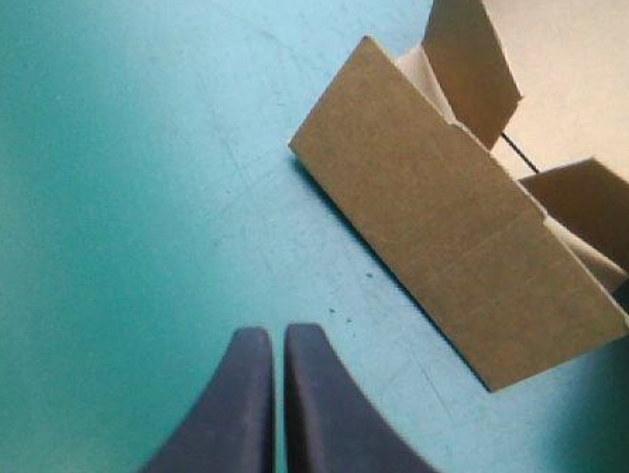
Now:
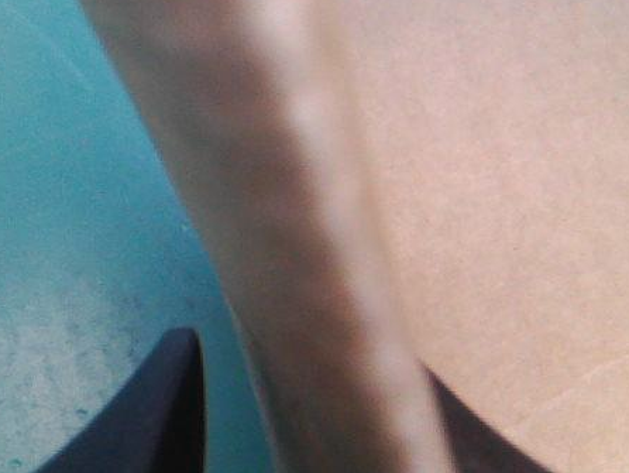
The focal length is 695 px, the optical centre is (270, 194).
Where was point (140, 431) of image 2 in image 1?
on the gripper
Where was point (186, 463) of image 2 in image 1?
on the gripper
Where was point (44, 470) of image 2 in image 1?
on the gripper
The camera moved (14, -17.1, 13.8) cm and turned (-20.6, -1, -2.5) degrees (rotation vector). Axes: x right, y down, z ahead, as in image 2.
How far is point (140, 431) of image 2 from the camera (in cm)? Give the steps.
Same point in image 1: it moves with the camera, so can't triangulate
Depth by eye ≈ 8.4 cm
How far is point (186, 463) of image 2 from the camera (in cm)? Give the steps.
Same point in image 1: it moves with the camera, so can't triangulate
Depth by eye ≈ 10.0 cm
